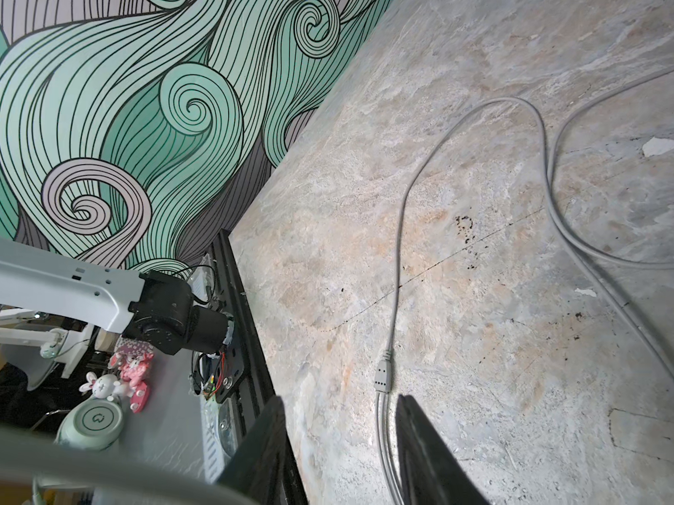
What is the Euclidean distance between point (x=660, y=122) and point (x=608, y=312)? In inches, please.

5.6 inches

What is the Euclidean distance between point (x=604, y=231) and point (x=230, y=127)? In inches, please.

25.6 inches

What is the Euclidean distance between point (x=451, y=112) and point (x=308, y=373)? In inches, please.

13.5 inches

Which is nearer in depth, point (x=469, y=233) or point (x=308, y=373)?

point (x=469, y=233)

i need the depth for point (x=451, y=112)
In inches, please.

13.8 inches

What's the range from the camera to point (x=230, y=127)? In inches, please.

24.7 inches

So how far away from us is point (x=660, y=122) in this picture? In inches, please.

8.1 inches

